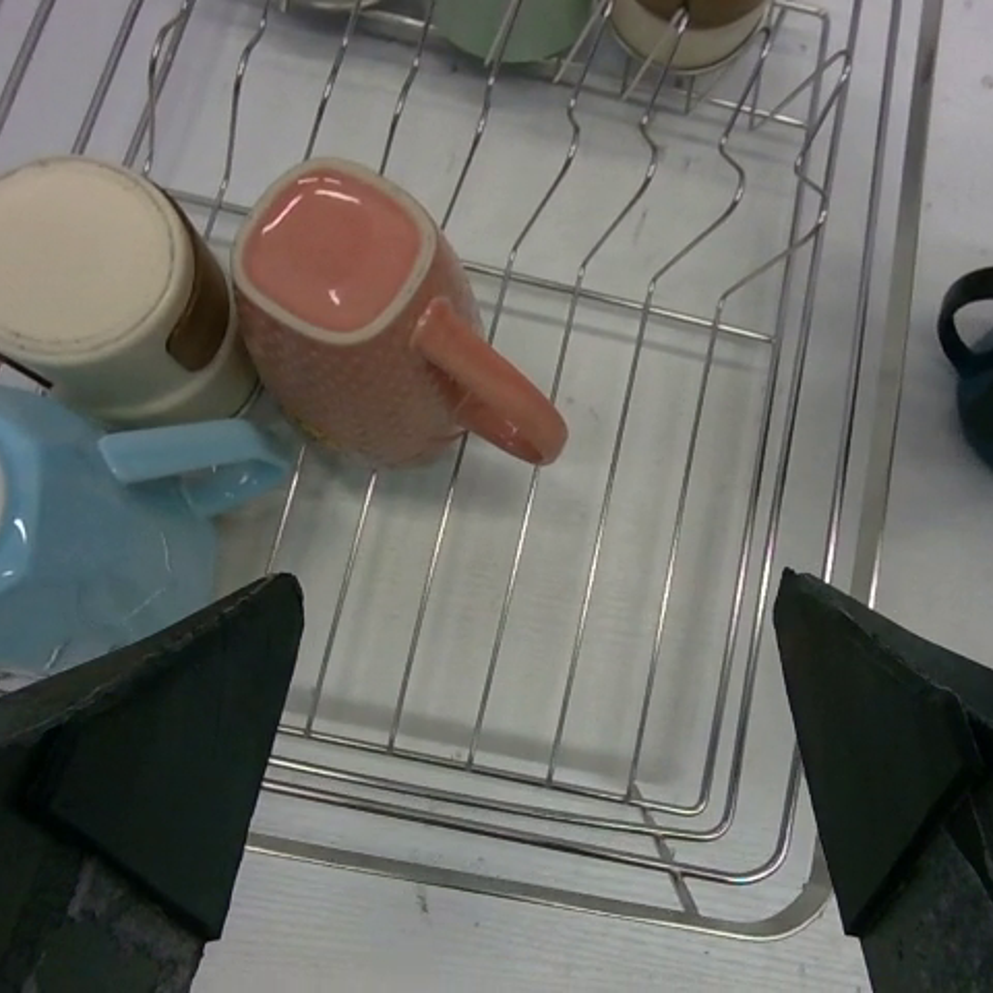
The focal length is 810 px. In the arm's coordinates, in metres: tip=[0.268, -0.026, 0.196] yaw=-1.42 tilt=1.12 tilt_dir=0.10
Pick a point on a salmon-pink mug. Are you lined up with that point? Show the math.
Salmon-pink mug: at (367, 311)
Spot straight below the gripper: (502, 687)
Error right in the image: about -0.041 m
Error up in the image: about 0.089 m
Image right, in the arm's axes = (cos(yaw), sin(yaw)) = (cos(-1.42), sin(-1.42)) = (0.150, -0.989)
Image up, in the arm's axes = (-sin(yaw), cos(yaw)) = (0.989, 0.150)
Move = error right * image right + error up * image up = -0.041 * (0.150, -0.989) + 0.089 * (0.989, 0.150) = (0.082, 0.054) m
Goal = tip + move = (0.268, -0.026) + (0.082, 0.054) = (0.350, 0.028) m
Distance to move = sqrt(0.082^2 + 0.054^2) = 0.098 m
Lined up (within 0.02 m)? 0.098 >= 0.02, so no
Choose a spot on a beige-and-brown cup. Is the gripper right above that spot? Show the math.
Beige-and-brown cup: at (89, 282)
Spot straight below the gripper: (502, 687)
Error right in the image: about -0.120 m
Error up in the image: about 0.102 m
Image right, in the arm's axes = (cos(yaw), sin(yaw)) = (cos(-1.42), sin(-1.42)) = (0.150, -0.989)
Image up, in the arm's axes = (-sin(yaw), cos(yaw)) = (0.989, 0.150)
Move = error right * image right + error up * image up = -0.120 * (0.150, -0.989) + 0.102 * (0.989, 0.150) = (0.083, 0.134) m
Goal = tip + move = (0.268, -0.026) + (0.083, 0.134) = (0.351, 0.108) m
Distance to move = sqrt(0.083^2 + 0.134^2) = 0.158 m
Lined up (within 0.02 m)? 0.158 >= 0.02, so no
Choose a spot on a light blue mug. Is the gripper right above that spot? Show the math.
Light blue mug: at (5, 540)
Spot straight below the gripper: (502, 687)
Error right in the image: about -0.119 m
Error up in the image: about 0.024 m
Image right, in the arm's axes = (cos(yaw), sin(yaw)) = (cos(-1.42), sin(-1.42)) = (0.150, -0.989)
Image up, in the arm's axes = (-sin(yaw), cos(yaw)) = (0.989, 0.150)
Move = error right * image right + error up * image up = -0.119 * (0.150, -0.989) + 0.024 * (0.989, 0.150) = (0.006, 0.121) m
Goal = tip + move = (0.268, -0.026) + (0.006, 0.121) = (0.274, 0.095) m
Distance to move = sqrt(0.006^2 + 0.121^2) = 0.121 m
Lined up (within 0.02 m)? 0.121 >= 0.02, so no
